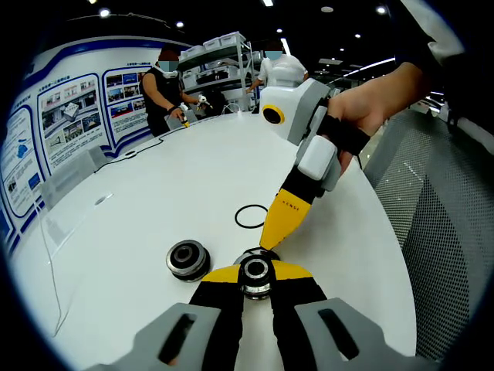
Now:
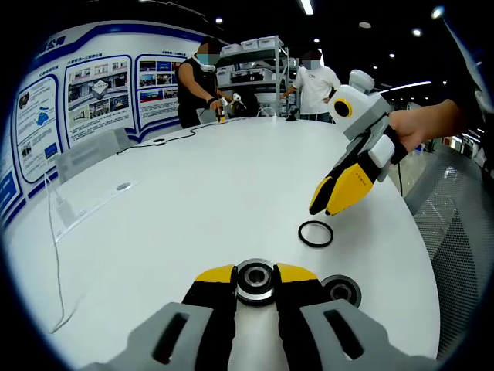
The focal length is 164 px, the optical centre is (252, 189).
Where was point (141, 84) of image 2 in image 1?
[110, 100]
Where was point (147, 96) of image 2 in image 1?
[118, 110]
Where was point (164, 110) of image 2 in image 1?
[135, 121]
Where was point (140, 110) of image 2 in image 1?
[113, 126]
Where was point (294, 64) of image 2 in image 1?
[259, 57]
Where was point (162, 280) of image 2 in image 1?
[129, 266]
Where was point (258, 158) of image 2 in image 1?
[214, 155]
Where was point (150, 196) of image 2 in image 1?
[123, 204]
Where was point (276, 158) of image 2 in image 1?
[231, 152]
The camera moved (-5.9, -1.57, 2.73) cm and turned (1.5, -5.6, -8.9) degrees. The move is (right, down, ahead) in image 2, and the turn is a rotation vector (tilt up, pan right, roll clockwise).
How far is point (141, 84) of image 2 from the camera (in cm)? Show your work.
In image 1: (110, 100)
Lens distortion: too large to triangulate
Depth ≈ 138.2 cm
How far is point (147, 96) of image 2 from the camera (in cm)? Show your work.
In image 1: (118, 110)
Lens distortion: too large to triangulate
Depth ≈ 154.1 cm
